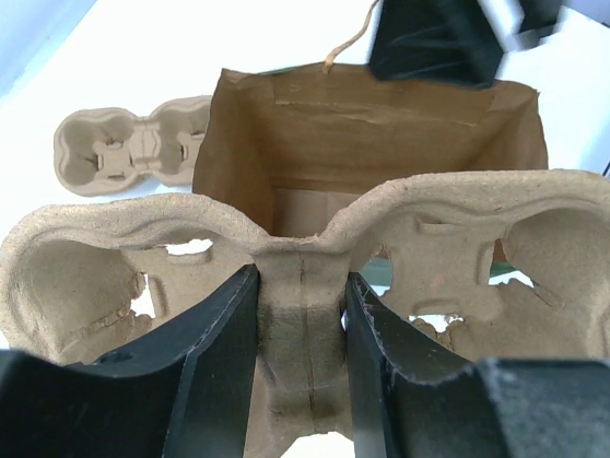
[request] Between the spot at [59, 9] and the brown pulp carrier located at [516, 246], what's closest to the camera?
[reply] the brown pulp carrier located at [516, 246]
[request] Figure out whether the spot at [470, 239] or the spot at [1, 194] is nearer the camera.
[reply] the spot at [470, 239]
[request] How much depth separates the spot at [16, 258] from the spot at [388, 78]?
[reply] 9.1 cm
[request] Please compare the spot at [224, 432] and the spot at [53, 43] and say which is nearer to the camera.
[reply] the spot at [224, 432]
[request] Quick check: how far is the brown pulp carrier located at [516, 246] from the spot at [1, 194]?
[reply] 62.4 cm
